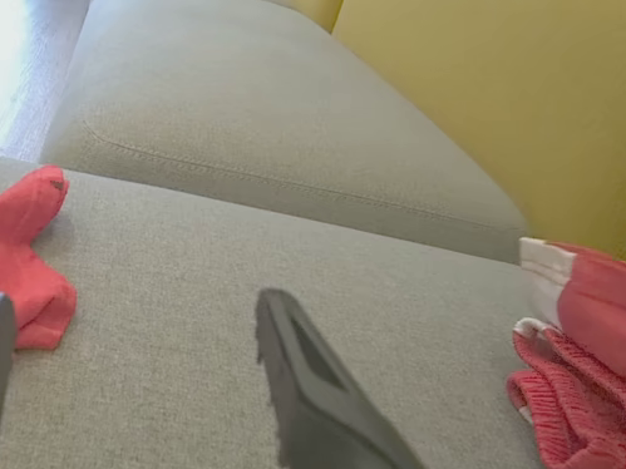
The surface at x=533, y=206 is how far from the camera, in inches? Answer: About 33.9 inches
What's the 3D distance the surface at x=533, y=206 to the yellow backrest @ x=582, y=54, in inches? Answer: About 7.5 inches
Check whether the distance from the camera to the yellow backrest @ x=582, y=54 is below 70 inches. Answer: Yes
